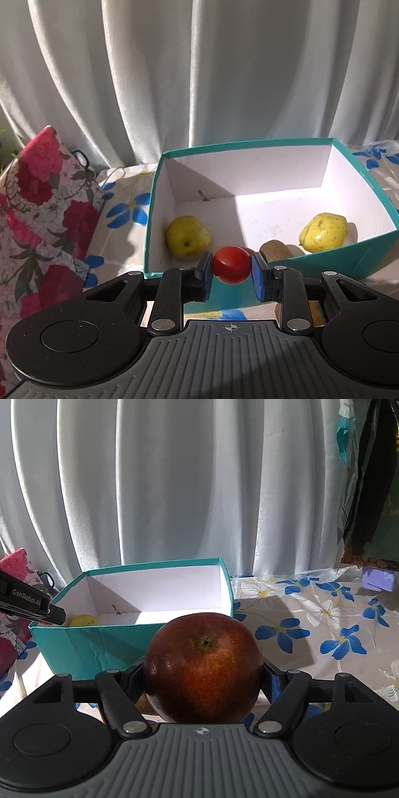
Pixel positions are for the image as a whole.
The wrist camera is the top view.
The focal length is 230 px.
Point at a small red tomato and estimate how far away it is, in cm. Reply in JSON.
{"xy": [231, 268], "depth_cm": 13.4}
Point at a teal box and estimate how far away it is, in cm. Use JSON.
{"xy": [337, 261], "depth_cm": 21.3}
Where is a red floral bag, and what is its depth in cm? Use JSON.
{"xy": [36, 221], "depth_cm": 25.8}
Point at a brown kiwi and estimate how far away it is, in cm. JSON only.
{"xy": [276, 249], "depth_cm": 28.3}
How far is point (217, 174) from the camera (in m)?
0.374
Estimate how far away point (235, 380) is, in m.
0.040
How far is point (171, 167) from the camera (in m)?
0.349
